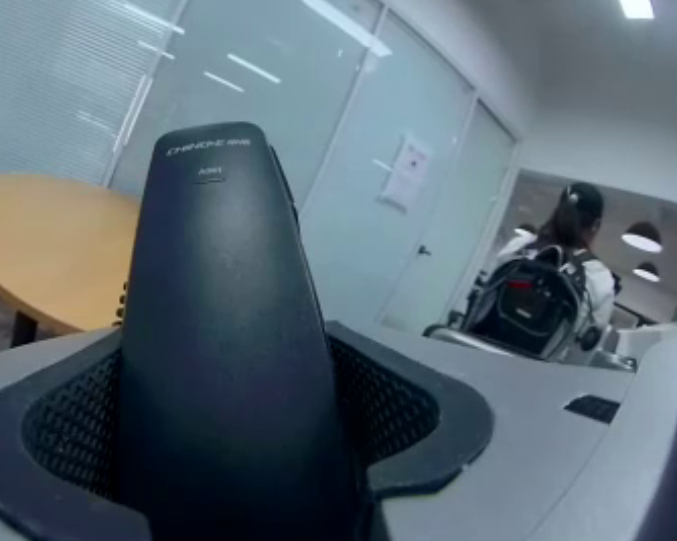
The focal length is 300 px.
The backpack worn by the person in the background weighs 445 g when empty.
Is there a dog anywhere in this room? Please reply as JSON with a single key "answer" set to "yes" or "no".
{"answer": "no"}
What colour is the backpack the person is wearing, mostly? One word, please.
Black
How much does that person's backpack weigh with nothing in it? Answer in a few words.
445 g when empty
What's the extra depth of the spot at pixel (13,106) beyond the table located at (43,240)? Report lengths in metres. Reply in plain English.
From the viewpoint, the spot at pixel (13,106) is farther than the table located at (43,240) by approximately 0.20 metres.
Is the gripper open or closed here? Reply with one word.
Open
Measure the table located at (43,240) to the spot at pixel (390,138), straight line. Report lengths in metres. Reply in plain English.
The direct distance between the table located at (43,240) and the spot at pixel (390,138) works out to 1.92 metres.
